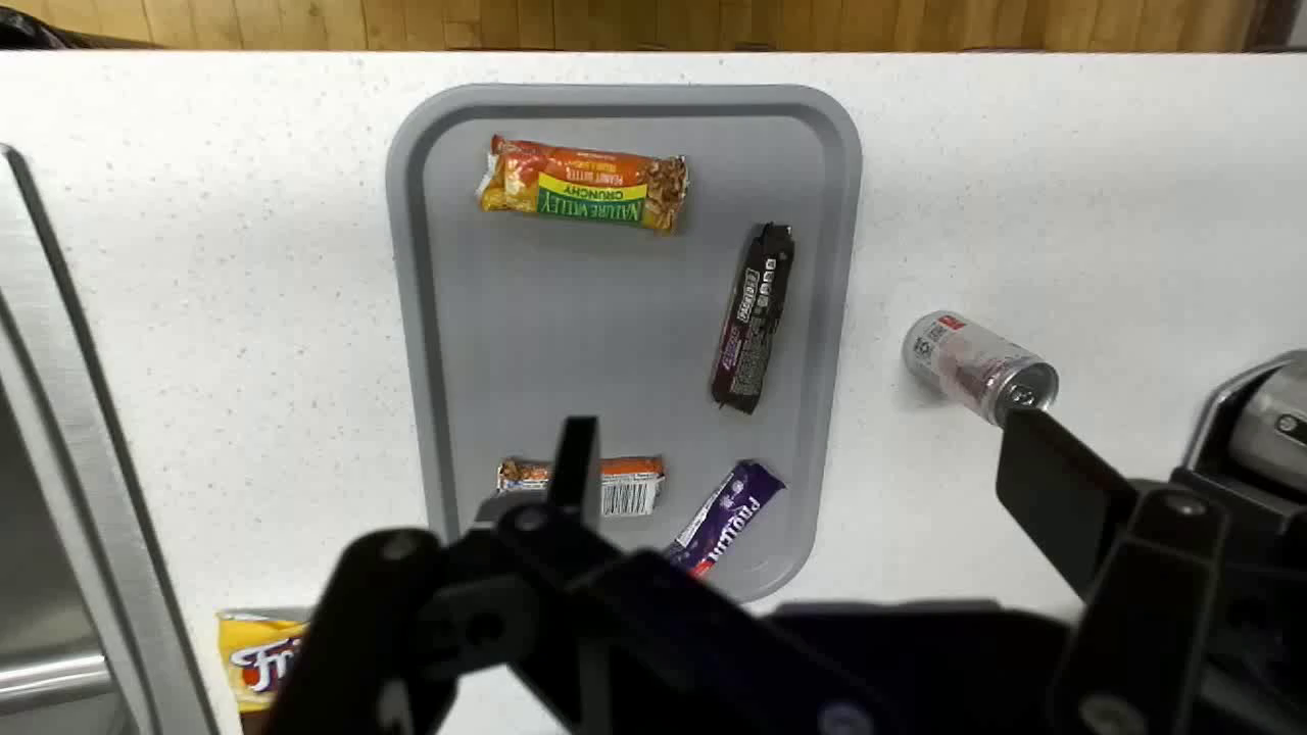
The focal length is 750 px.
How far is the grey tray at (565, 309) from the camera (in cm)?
53.0
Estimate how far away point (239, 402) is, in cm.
45.9
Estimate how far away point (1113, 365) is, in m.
0.677
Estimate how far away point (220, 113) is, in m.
0.398
